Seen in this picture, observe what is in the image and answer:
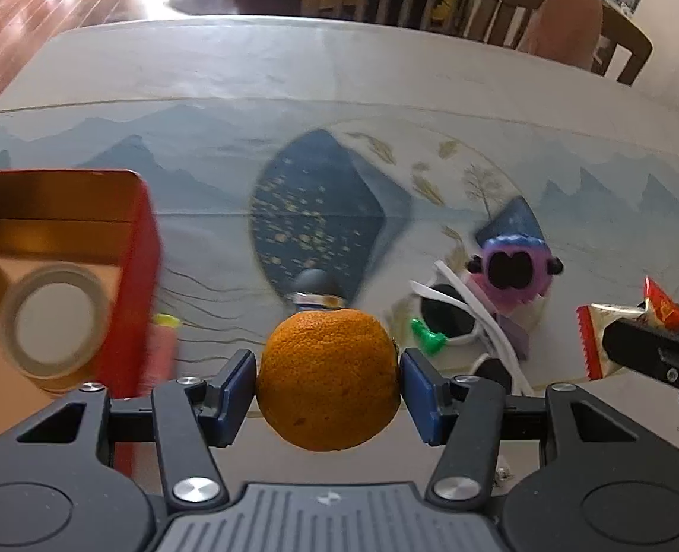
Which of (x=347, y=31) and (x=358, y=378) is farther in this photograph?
(x=347, y=31)

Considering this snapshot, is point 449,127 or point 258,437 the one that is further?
point 449,127

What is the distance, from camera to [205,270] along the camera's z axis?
11.50 inches

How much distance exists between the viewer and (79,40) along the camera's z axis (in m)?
0.43

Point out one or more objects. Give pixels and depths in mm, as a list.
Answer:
- table (272,64): 435 mm
- tape roll (53,320): 224 mm
- red box (143,236): 244 mm
- small dark-capped jar (315,290): 288 mm

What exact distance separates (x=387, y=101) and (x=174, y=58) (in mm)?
237

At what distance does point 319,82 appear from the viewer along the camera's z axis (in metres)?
0.43

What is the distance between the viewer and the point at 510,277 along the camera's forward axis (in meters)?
0.28

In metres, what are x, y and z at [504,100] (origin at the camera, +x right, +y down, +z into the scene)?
(0.198, -0.207, 0.474)

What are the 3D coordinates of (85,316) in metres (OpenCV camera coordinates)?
(-0.148, 0.025, 0.229)

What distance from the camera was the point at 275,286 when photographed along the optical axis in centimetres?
29.5

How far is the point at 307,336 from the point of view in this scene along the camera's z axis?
14.1 cm

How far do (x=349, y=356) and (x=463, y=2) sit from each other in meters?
2.06

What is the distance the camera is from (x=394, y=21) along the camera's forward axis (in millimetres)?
984

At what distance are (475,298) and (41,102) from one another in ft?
1.47

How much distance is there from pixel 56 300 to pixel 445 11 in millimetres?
1921

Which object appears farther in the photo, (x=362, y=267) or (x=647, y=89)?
(x=647, y=89)

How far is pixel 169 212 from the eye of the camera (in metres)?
0.31
